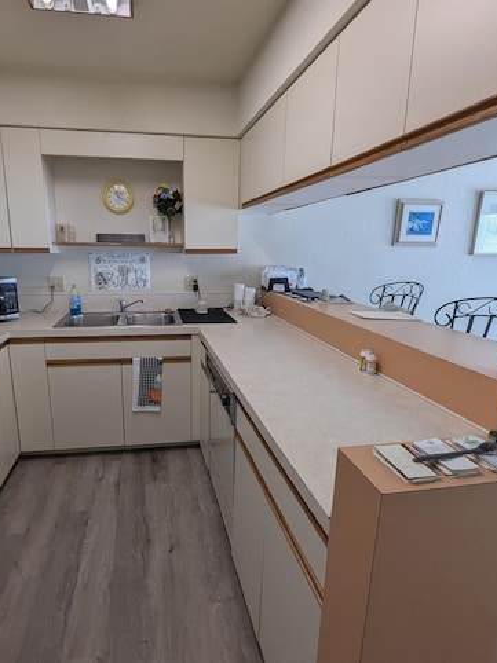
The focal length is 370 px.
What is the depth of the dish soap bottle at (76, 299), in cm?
263.1
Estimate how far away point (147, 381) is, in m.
2.34
